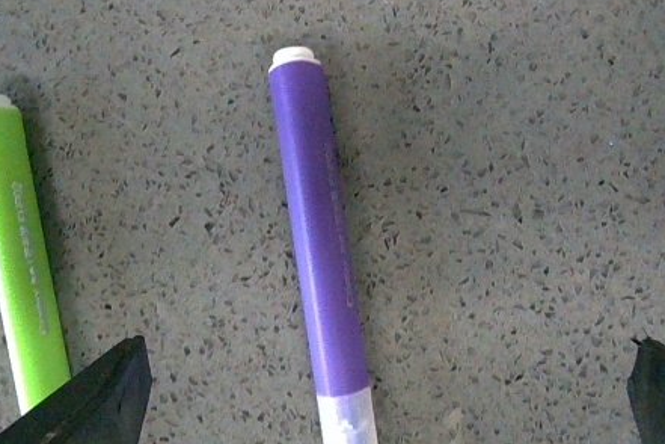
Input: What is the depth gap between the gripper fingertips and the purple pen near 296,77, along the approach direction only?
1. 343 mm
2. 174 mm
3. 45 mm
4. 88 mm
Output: 4
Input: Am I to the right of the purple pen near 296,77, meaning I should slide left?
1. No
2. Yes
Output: 2
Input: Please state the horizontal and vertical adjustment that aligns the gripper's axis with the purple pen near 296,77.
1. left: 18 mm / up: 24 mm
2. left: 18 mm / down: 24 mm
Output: 1
